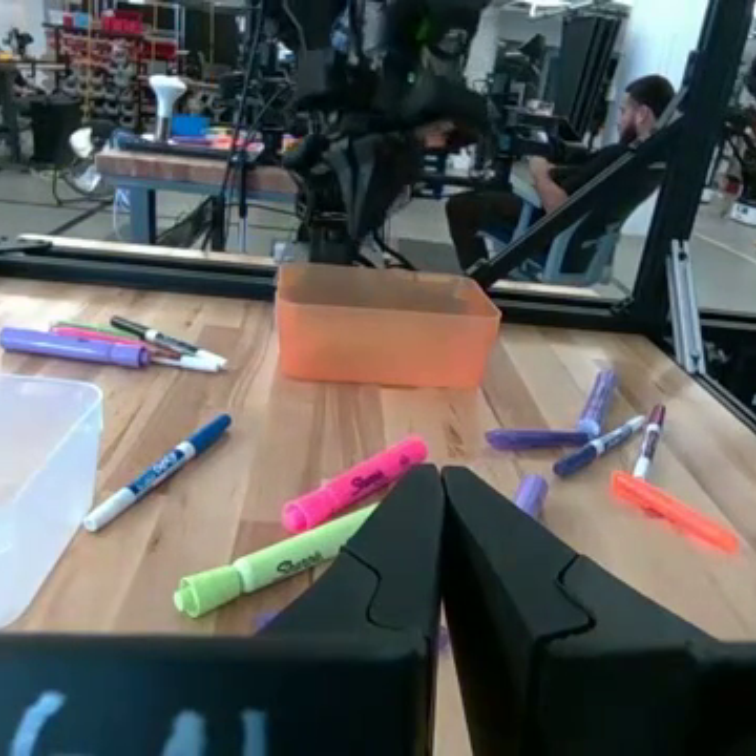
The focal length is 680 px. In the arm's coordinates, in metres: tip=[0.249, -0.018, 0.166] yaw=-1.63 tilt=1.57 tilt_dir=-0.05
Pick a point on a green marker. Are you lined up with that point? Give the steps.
Green marker: pixel (206, 589)
Spot straight below the gripper: below the image
Offset right in the image ≈ -0.079 m
Offset up in the image ≈ 0.164 m
Image right, in the arm's axes = (cos(yaw), sin(yaw)) = (cos(-1.63), sin(-1.63)) = (-0.059, -0.998)
Image up, in the arm's axes = (-sin(yaw), cos(yaw)) = (0.998, -0.059)
Move = offset right × image right + offset up × image up = -0.079 × (-0.059, -0.998) + 0.164 × (0.998, -0.059) = (0.168, 0.069) m
New position = tip + move = (0.249, -0.018) + (0.168, 0.069) = (0.417, 0.051) m
Distance to move = √(0.168² + 0.069²) = 0.182 m
Lined up (within 0.02 m)? 0.182 ≥ 0.02, so no
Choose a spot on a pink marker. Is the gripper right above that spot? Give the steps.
Pink marker: pixel (374, 473)
Spot straight below the gripper: below the image
Offset right in the image ≈ -0.005 m
Offset up in the image ≈ 0.280 m
Image right, in the arm's axes = (cos(yaw), sin(yaw)) = (cos(-1.63), sin(-1.63)) = (-0.059, -0.998)
Image up, in the arm's axes = (-sin(yaw), cos(yaw)) = (0.998, -0.059)
Move = offset right × image right + offset up × image up = -0.005 × (-0.059, -0.998) + 0.280 × (0.998, -0.059) = (0.280, -0.012) m
New position = tip + move = (0.249, -0.018) + (0.280, -0.012) = (0.529, -0.030) m
Distance to move = √(0.280² + (-0.012)²) = 0.280 m
Lined up (within 0.02 m)? 0.280 ≥ 0.02, so no
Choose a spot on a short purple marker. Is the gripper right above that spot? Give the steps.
Short purple marker: pixel (511, 439)
Spot straight below the gripper: below the image
Offset right in the image ≈ 0.093 m
Offset up in the image ≈ 0.354 m
Image right, in the arm's axes = (cos(yaw), sin(yaw)) = (cos(-1.63), sin(-1.63)) = (-0.059, -0.998)
Image up, in the arm's axes = (-sin(yaw), cos(yaw)) = (0.998, -0.059)
Move = offset right × image right + offset up × image up = 0.093 × (-0.059, -0.998) + 0.354 × (0.998, -0.059) = (0.348, -0.114) m
New position = tip + move = (0.249, -0.018) + (0.348, -0.114) = (0.597, -0.132) m
Distance to move = √(0.348² + (-0.114)²) = 0.366 m
Lined up (within 0.02 m)? 0.366 ≥ 0.02, so no
